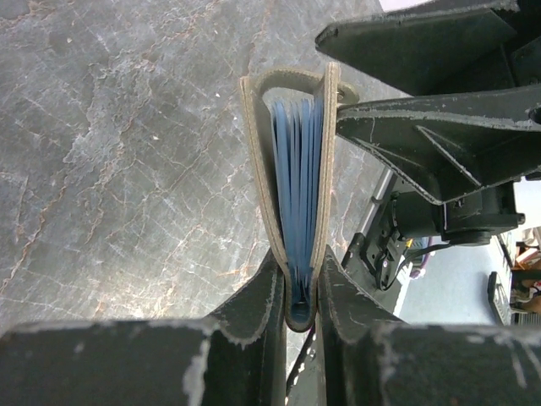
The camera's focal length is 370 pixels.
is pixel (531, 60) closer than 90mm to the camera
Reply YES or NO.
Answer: NO
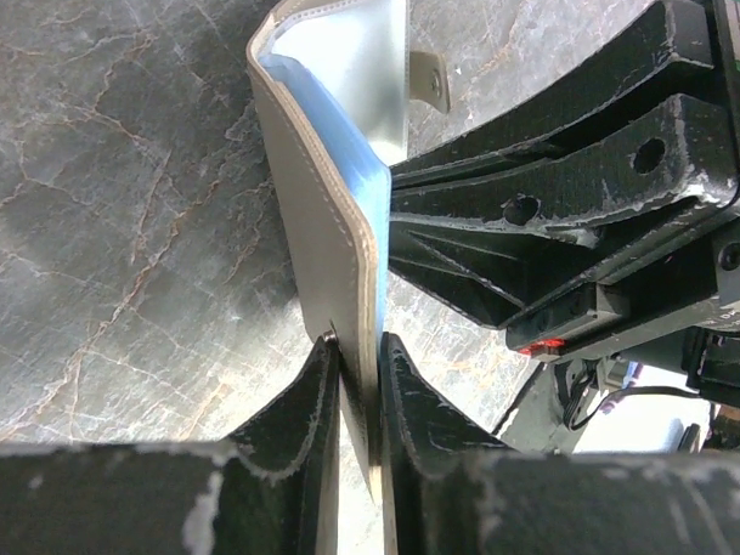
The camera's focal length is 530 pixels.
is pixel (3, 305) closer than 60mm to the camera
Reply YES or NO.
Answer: NO
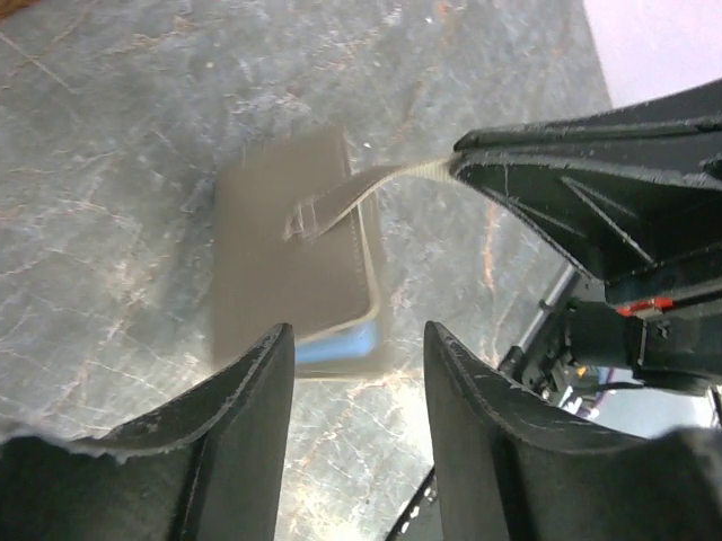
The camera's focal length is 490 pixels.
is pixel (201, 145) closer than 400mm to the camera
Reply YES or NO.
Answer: YES
